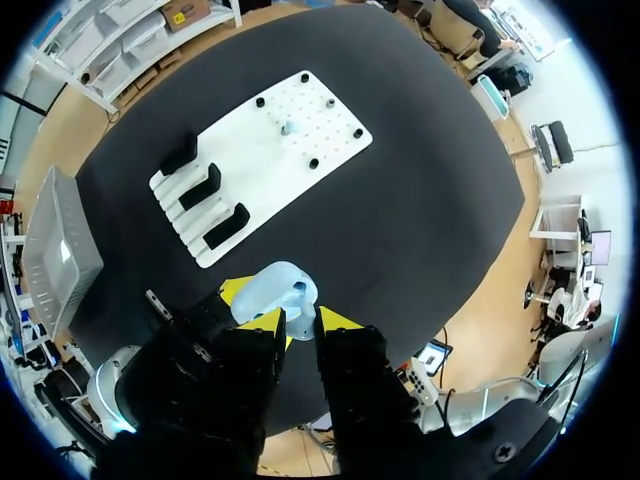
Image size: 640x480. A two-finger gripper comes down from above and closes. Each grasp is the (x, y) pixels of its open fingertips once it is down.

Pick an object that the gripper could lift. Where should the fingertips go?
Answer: [[220, 213], [240, 241]]

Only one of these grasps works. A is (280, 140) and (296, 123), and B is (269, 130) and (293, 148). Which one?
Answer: A

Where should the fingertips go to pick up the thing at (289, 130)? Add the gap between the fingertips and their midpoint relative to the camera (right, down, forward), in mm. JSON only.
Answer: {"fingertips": [[278, 146], [299, 118]], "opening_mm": 50, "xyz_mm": [-24, -131, 252]}

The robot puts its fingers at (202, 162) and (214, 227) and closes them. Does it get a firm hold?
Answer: No

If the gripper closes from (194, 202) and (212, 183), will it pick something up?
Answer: No

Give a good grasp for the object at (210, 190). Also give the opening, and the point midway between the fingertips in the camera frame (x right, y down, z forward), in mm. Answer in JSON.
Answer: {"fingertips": [[196, 178], [213, 203]], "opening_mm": 42, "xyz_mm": [-129, -54, 241]}

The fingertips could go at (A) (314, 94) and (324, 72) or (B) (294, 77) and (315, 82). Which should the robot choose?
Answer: B

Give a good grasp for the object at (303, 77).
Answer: [[287, 74], [323, 82]]

